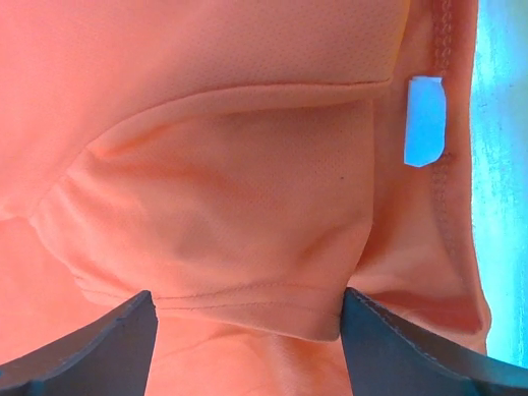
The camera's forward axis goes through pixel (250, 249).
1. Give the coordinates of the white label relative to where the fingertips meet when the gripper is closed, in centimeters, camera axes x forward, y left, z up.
[-3.1, -5.3, 5.6]
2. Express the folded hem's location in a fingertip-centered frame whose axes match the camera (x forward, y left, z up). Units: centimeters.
[1.3, 0.8, -0.6]
